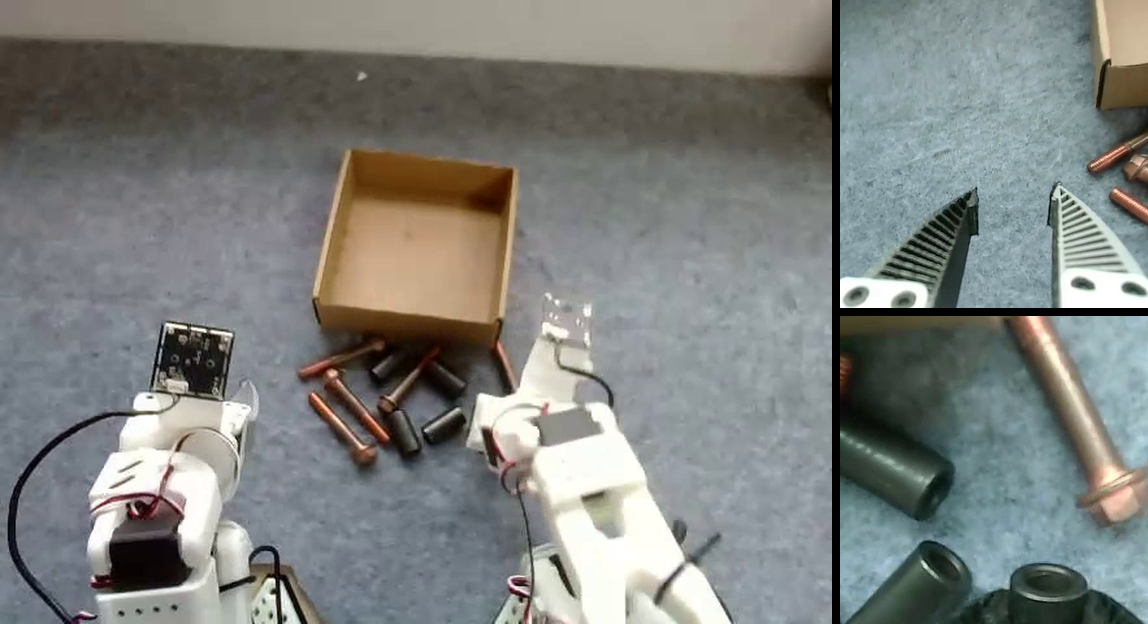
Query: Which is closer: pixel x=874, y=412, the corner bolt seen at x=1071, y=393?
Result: Comparing pixel x=874, y=412 and the corner bolt seen at x=1071, y=393, the smaller distance from the camera belongs to the corner bolt seen at x=1071, y=393.
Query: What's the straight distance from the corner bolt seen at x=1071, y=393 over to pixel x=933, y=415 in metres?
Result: Measured point to point, the corner bolt seen at x=1071, y=393 and pixel x=933, y=415 are 0.040 m apart.
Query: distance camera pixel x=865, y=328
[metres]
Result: Seen from the camera, pixel x=865, y=328 lies at a depth of 0.131 m.
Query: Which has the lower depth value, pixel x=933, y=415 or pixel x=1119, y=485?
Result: Of pixel x=933, y=415 and pixel x=1119, y=485, the shallower in depth is pixel x=1119, y=485.
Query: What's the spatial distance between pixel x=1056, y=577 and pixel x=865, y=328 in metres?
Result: The straight-line distance between pixel x=1056, y=577 and pixel x=865, y=328 is 0.078 m.
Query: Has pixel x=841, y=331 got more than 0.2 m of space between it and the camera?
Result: No.
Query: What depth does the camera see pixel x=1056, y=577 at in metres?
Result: From where the picture was taken, pixel x=1056, y=577 is about 0.116 m away.
